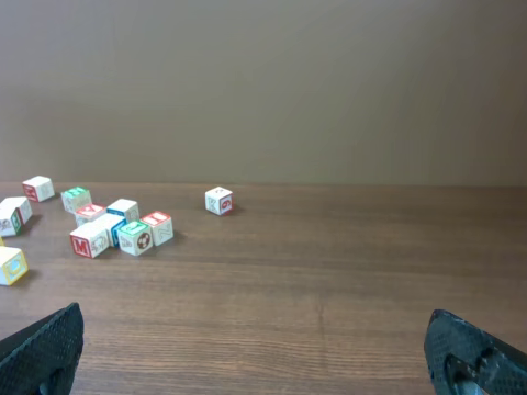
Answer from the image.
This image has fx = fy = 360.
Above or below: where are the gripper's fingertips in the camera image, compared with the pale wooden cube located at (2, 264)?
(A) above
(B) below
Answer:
(B) below
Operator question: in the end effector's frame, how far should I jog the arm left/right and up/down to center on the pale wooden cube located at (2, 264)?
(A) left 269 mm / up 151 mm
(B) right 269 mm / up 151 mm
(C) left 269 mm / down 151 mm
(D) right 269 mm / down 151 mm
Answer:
(C) left 269 mm / down 151 mm
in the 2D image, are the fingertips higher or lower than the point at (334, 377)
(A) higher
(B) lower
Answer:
(A) higher
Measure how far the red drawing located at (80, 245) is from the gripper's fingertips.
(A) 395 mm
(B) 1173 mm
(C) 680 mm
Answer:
(A) 395 mm
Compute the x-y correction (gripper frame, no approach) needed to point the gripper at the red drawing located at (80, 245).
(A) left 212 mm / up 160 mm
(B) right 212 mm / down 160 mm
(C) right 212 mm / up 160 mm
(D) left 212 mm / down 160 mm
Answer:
(D) left 212 mm / down 160 mm
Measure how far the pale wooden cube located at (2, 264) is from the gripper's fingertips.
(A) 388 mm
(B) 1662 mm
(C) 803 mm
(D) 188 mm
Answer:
(A) 388 mm
